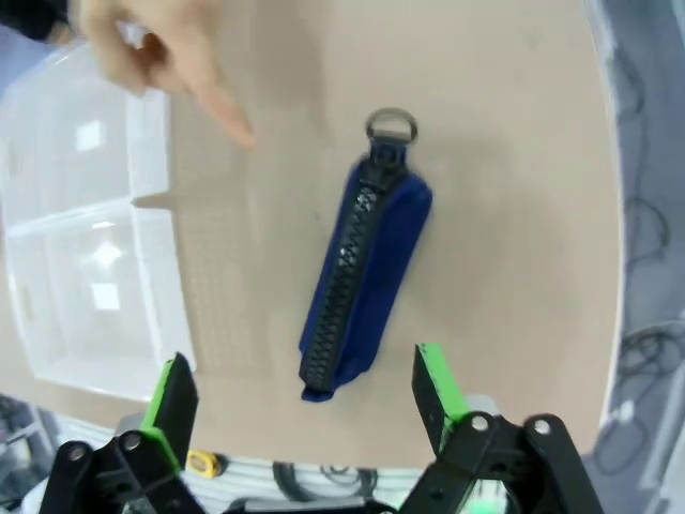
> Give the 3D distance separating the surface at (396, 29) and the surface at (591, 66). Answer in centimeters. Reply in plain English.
In the real scene, the surface at (396, 29) and the surface at (591, 66) are separated by 17.9 cm, point to point.
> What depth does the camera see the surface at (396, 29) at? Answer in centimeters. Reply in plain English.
Looking through the camera, the surface at (396, 29) is about 29.0 cm away.
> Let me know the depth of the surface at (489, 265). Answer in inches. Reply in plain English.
The z-distance from the camera to the surface at (489, 265) is 12.7 in.
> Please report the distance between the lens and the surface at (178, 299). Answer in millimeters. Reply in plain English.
The surface at (178, 299) is at a depth of 397 mm.
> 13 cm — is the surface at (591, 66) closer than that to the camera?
No.
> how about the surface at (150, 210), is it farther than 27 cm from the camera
Yes.
